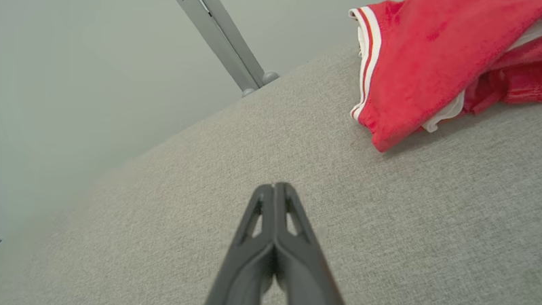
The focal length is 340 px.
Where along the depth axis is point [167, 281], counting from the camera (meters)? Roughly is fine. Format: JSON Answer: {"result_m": 0.27}
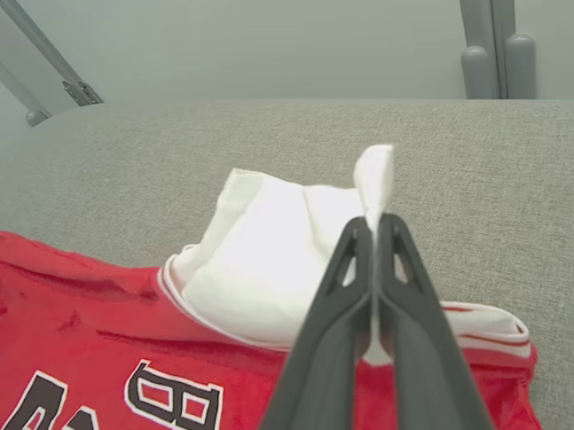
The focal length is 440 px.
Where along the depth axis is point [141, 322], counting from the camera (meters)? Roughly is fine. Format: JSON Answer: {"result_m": 0.27}
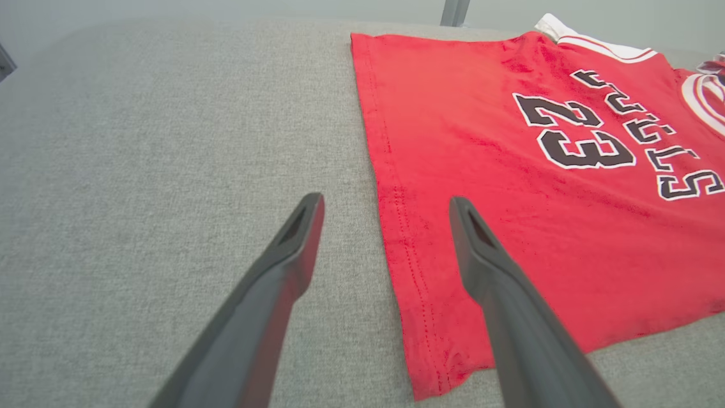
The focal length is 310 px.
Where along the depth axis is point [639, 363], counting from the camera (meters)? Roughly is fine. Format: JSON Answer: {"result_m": 0.16}
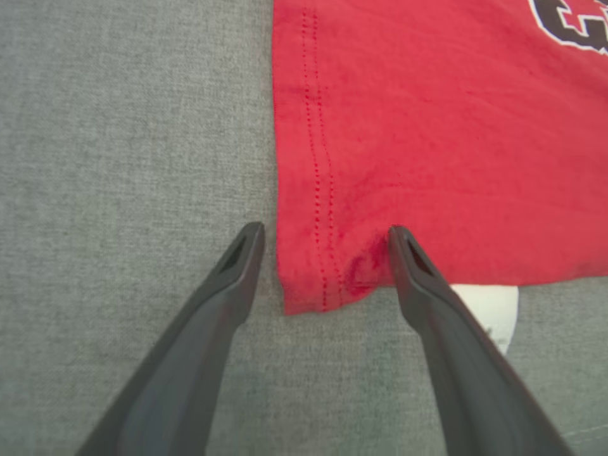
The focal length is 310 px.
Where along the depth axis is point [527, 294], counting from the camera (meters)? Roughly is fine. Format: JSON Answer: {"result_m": 0.11}
